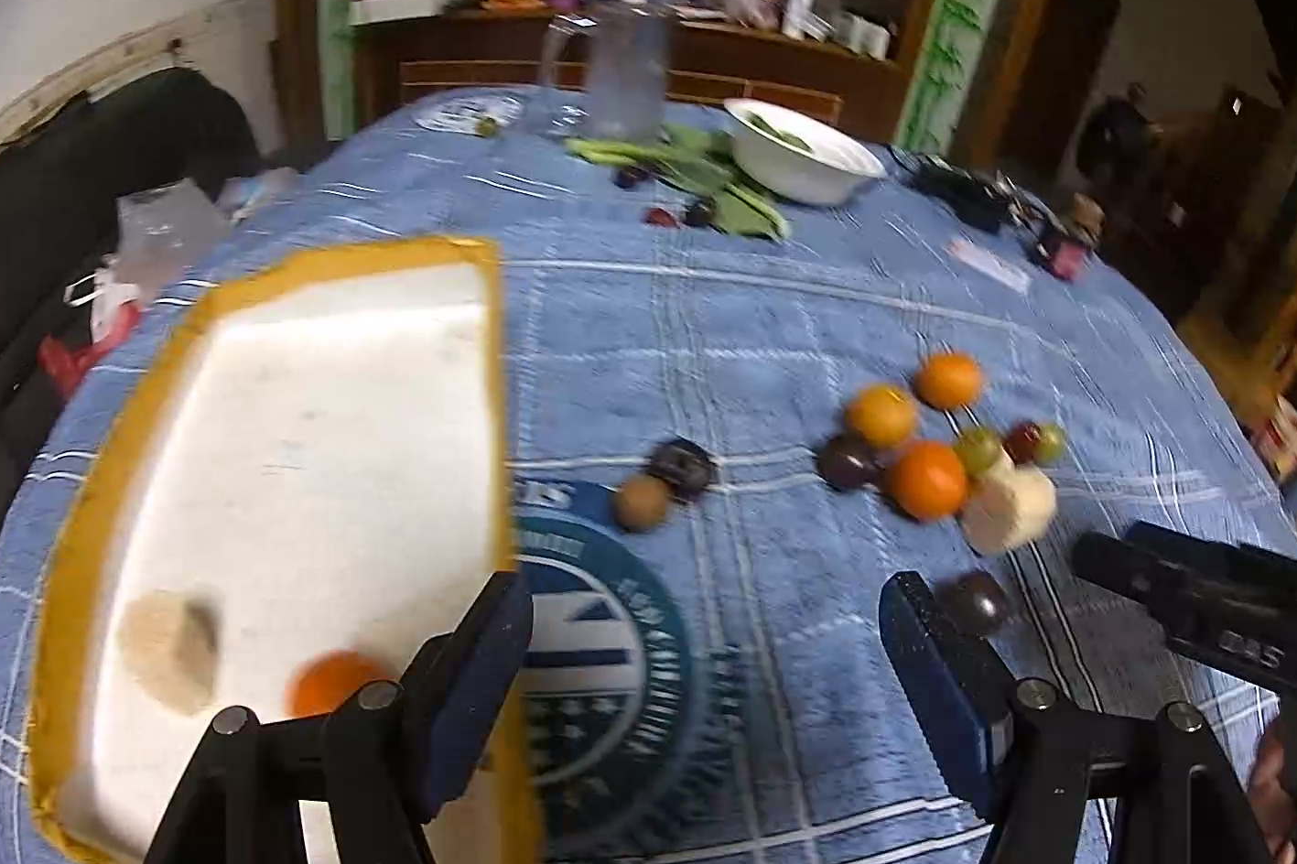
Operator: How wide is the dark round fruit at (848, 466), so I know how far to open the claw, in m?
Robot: Around 0.025 m, I'd say.
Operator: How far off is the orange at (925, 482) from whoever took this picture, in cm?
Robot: It's about 22.1 cm away.
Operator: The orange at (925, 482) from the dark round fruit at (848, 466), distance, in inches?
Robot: About 1.3 in, straight-line.
